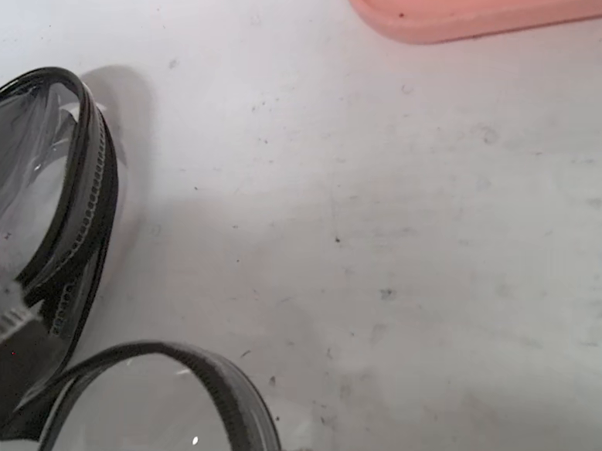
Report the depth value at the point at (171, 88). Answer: About 218 millimeters.
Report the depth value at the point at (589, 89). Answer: About 146 millimeters.
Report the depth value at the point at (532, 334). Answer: About 126 millimeters.
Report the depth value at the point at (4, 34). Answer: About 294 millimeters.
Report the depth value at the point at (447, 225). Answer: About 146 millimeters.
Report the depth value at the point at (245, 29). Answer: About 212 millimeters.
